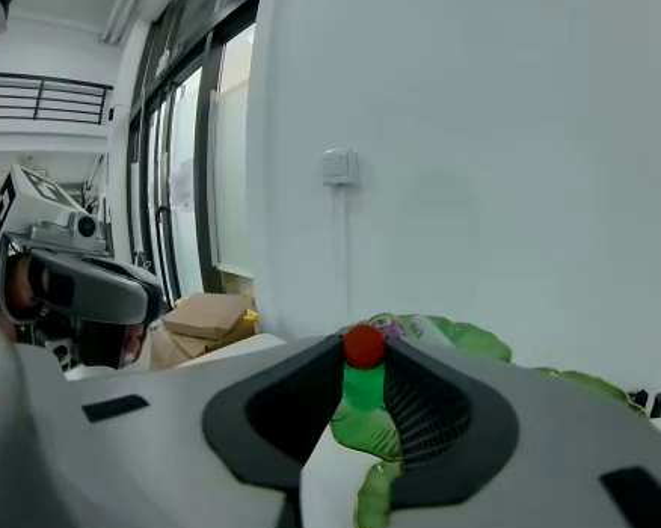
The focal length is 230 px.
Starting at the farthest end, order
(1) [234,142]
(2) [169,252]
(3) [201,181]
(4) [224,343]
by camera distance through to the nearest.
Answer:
(2) [169,252], (3) [201,181], (1) [234,142], (4) [224,343]

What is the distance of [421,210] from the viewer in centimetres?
47.2

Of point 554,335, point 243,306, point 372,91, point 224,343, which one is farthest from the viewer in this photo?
point 243,306

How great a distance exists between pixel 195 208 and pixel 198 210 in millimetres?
33

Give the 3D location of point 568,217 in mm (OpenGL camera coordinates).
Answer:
(466, 74, -302)

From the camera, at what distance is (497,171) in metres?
0.36

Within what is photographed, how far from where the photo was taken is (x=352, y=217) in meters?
0.57

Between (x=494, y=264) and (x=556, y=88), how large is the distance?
40.7cm

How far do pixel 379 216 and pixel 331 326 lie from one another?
0.36m

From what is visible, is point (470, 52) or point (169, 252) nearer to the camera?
point (470, 52)

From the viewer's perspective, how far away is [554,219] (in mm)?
319

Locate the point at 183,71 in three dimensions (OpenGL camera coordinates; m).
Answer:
(-1.443, 1.677, -1.507)

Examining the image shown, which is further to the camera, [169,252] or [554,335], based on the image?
[169,252]

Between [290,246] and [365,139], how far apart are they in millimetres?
387

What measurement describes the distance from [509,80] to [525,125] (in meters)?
0.11

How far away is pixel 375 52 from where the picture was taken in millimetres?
424

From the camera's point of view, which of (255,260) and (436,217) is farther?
(255,260)

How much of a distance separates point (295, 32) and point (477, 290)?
3.111 feet

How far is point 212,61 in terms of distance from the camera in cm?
124.1

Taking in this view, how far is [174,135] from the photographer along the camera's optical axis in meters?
1.74

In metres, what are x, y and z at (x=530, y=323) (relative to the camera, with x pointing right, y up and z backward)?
(0.429, -0.149, -0.390)

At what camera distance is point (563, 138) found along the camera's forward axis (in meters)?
0.27

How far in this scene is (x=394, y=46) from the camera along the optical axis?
394mm
